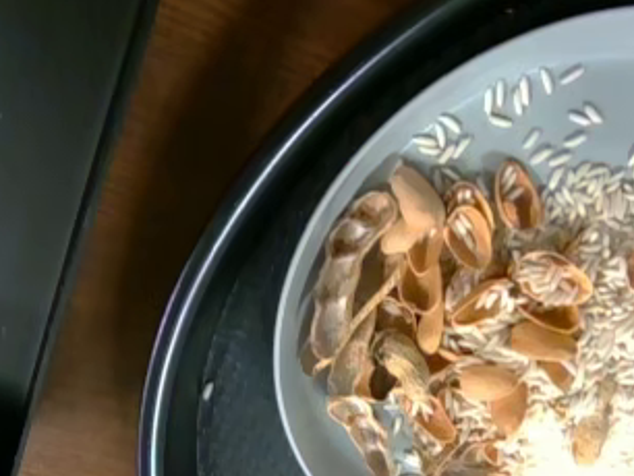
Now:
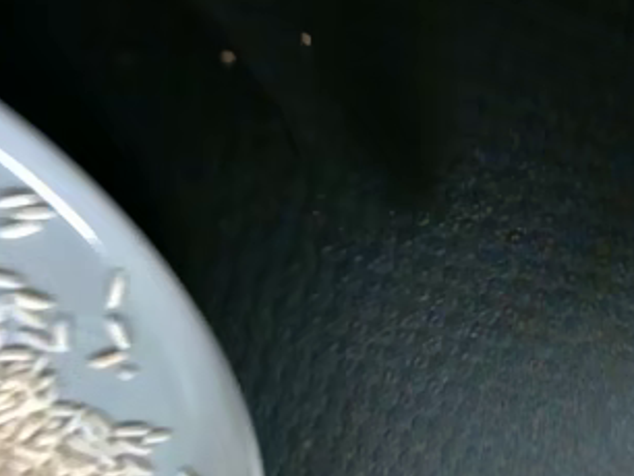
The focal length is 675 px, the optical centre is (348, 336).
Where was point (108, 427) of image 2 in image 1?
out of view
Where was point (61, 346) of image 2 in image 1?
out of view
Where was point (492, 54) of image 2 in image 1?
out of view
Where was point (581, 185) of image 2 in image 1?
out of view
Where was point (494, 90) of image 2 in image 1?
out of view
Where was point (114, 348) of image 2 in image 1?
out of view
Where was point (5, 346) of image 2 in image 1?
out of view
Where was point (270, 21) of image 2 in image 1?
out of view
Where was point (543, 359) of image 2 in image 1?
out of view
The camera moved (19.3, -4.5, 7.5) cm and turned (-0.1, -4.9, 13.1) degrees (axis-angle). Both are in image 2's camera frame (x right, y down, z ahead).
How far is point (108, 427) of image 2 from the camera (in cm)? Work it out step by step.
In image 1: out of view, so can't triangulate
Depth ≈ 12.9 cm
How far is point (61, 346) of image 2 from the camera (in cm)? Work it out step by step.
In image 1: out of view, so can't triangulate
Depth ≈ 12.1 cm
